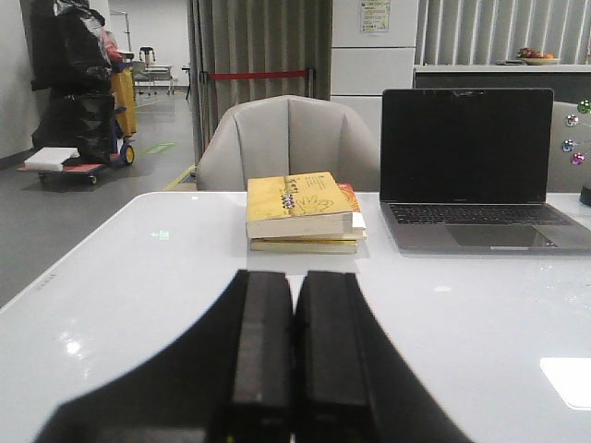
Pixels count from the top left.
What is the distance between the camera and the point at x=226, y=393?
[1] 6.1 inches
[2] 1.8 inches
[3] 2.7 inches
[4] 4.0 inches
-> 3
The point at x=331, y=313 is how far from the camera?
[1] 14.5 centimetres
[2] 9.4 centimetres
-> 2
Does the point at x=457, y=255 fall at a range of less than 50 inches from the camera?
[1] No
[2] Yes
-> 2
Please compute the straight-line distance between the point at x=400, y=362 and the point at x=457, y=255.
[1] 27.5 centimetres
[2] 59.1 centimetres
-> 2
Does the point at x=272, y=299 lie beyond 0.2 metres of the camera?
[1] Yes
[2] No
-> 2
